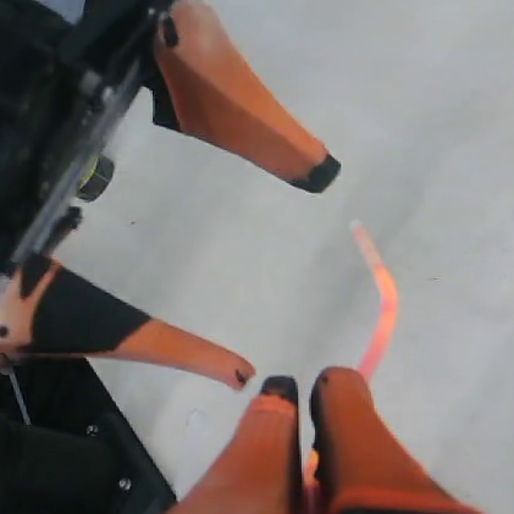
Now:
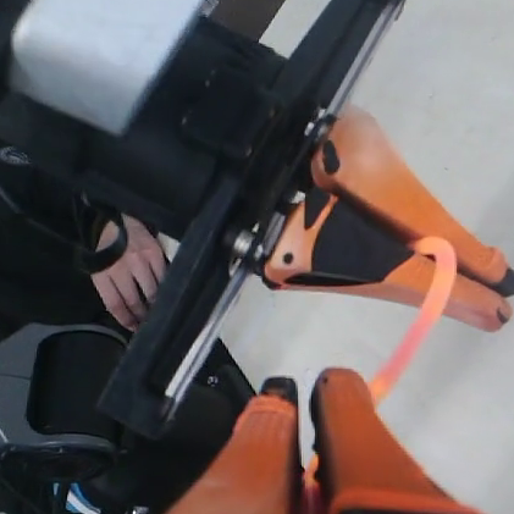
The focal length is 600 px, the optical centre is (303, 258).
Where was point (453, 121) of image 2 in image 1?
[343, 154]
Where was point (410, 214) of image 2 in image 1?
moved
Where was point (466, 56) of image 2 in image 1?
[355, 92]
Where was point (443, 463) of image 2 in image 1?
hidden
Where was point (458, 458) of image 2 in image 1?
hidden
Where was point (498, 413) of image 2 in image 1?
hidden
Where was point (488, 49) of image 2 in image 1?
[374, 86]
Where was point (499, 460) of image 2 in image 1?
hidden
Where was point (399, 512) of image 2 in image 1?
on the gripper
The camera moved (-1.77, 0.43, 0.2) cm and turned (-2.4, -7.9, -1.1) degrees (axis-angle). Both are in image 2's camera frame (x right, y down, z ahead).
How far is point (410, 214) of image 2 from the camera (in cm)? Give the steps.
In image 1: it moved, so can't triangulate
Estimated depth: about 19.7 cm
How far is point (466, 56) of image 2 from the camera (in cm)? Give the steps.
In image 1: (355, 92)
Lens distortion: small
Without the rotation = (355, 92) rotated by (2.4, 7.9, 1.1) degrees = (445, 62)
Disparity in x = 445 - 466 = -21 px
Pixels from centre = 445 - 303 = 142 px
Depth = (focal length * move right - pixels from centre * move ahead) / disparity = (600 * (-1.77) - 142 * 0.2) / (-21) = (-1062 - 28.4) / (-21) = -1090.4 / (-21) = 51.9 cm
